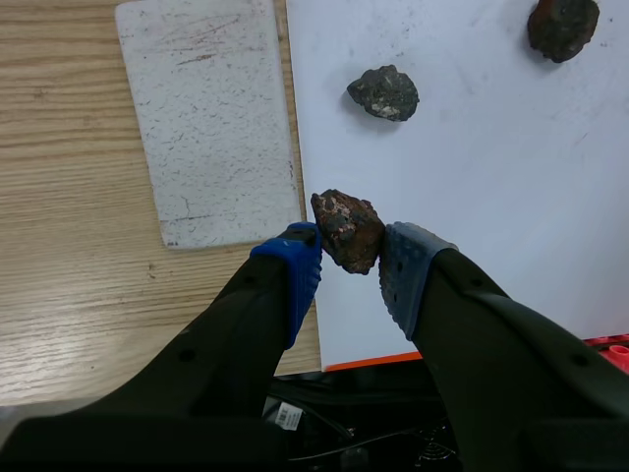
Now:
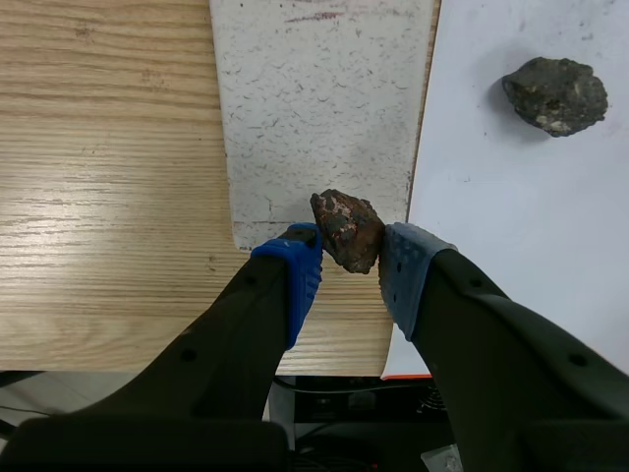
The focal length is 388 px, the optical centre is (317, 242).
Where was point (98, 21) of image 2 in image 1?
[50, 86]
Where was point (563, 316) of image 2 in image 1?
hidden
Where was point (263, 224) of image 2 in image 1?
[184, 220]
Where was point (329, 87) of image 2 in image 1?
[216, 105]
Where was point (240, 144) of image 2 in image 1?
[156, 156]
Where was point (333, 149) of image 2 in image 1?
[228, 152]
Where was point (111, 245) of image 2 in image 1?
[64, 264]
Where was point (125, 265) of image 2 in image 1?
[77, 281]
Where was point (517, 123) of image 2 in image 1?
[370, 119]
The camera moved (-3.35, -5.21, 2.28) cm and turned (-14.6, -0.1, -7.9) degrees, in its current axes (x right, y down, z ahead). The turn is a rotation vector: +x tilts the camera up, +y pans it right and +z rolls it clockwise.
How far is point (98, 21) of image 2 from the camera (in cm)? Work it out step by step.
Match in image 1: (50, 86)
Lens distortion: small
Corrected for the turn = (50, 86) rotated by (14.6, 0.1, 7.9) degrees = (41, -89)
Disparity in y = -89 − 21 = -110 px
Pixels from centre = -89 − 242 = -331 px
Depth = (focal length × move down − pixels from centre × move ahead) ÷ disparity = (388 × (-5.21) − (-331) × 2.28) ÷ (-110) = (-2021.48 − (-754.68)) ÷ (-110) = -1266.8 ÷ (-110) = 11.5 cm
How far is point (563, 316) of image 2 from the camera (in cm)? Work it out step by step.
Match in image 1: hidden, so can't triangulate
Estimated depth ≈ 17.1 cm
